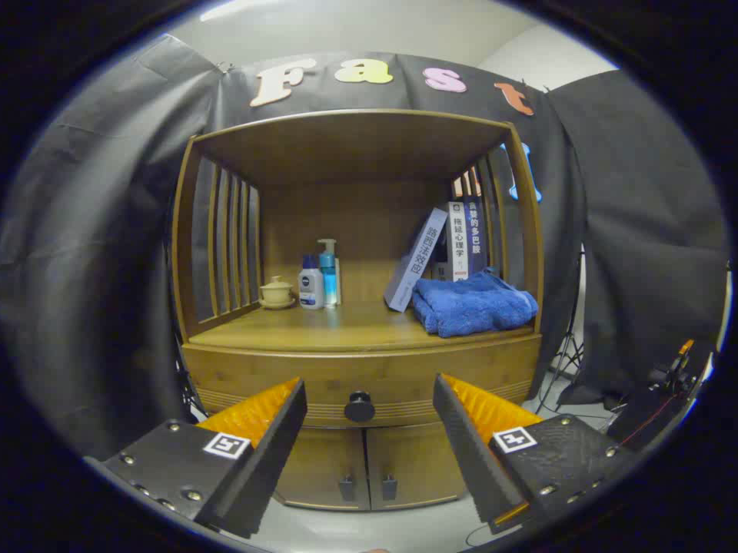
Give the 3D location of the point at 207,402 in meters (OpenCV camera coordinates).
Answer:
(-0.251, 0.219, 0.282)

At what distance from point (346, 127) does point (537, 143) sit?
0.897 m

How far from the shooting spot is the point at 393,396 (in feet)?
0.963

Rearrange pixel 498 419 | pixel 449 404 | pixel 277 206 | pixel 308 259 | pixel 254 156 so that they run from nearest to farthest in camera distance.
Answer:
pixel 498 419 → pixel 449 404 → pixel 254 156 → pixel 308 259 → pixel 277 206

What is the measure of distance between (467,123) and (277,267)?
581mm

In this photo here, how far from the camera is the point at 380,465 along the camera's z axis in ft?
0.994

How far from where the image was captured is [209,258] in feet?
1.264

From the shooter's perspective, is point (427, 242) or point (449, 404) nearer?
point (449, 404)

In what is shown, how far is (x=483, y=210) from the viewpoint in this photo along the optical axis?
0.466 meters

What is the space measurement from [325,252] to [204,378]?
0.418m

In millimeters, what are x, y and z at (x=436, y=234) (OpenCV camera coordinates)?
(135, -98, 491)

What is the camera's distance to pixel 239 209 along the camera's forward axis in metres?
0.494

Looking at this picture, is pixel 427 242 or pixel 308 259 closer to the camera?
pixel 427 242

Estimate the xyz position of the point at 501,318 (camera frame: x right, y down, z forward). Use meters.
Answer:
(0.177, 0.062, 0.299)

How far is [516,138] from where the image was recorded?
0.297 m

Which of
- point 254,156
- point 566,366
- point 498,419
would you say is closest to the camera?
point 498,419

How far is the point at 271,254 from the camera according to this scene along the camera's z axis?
25.23 inches

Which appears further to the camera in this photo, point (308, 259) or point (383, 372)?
point (308, 259)

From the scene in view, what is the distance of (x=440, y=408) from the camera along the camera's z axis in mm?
124

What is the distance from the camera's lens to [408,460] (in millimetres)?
302

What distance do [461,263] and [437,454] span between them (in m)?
0.413

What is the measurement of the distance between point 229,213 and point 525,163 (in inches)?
22.65

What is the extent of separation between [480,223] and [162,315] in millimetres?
901
